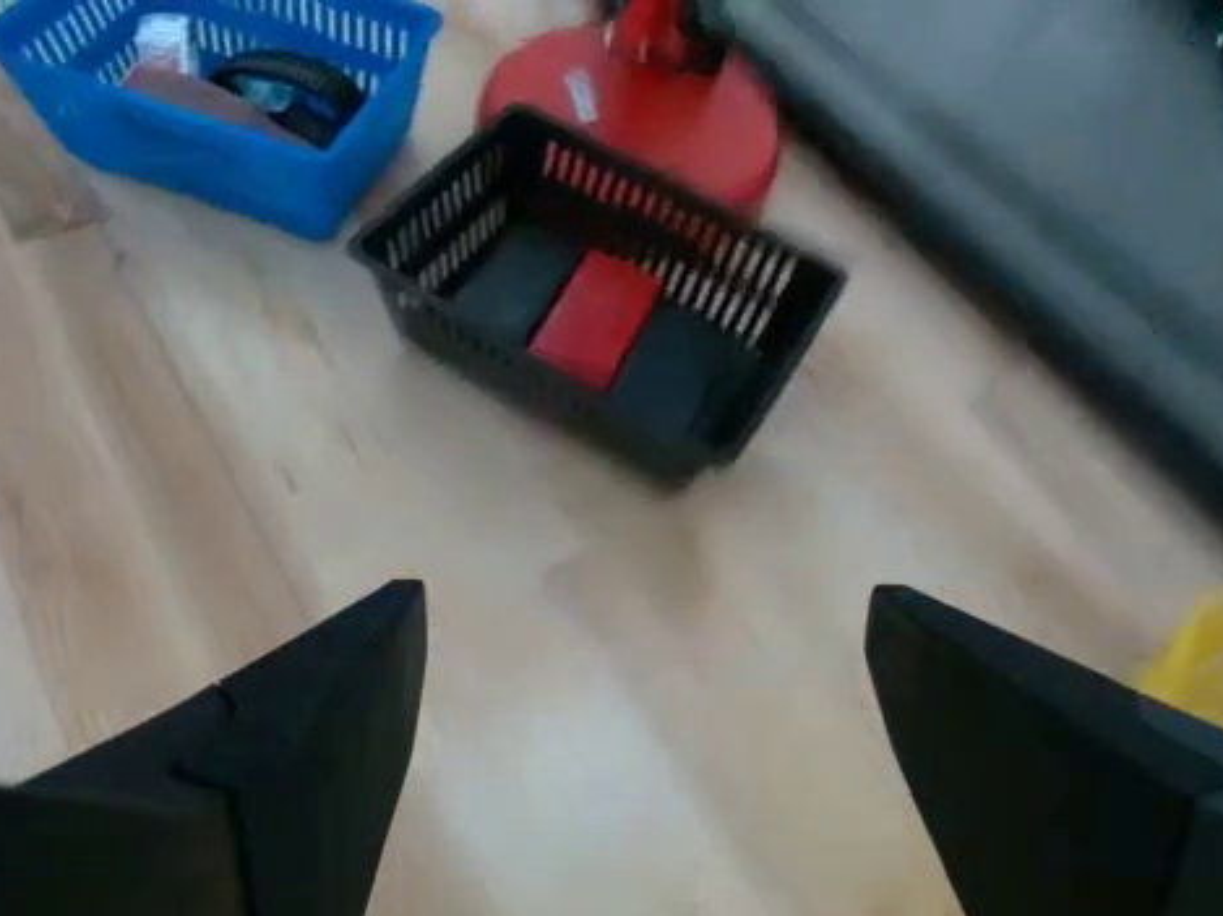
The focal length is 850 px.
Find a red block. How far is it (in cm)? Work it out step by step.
Pixel: (595, 322)
Edges: (560, 296), (635, 339)
Size in pixels = sqrt((635 - 560)**2 + (339 - 296)**2) = 86 px
Actual size ~ 3.5 cm
Distance = focal length * actual size / size in pixels = 850 * 3.5 / 86 = 34.6 cm
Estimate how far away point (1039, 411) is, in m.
0.371
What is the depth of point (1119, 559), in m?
0.334
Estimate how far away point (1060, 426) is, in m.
0.367
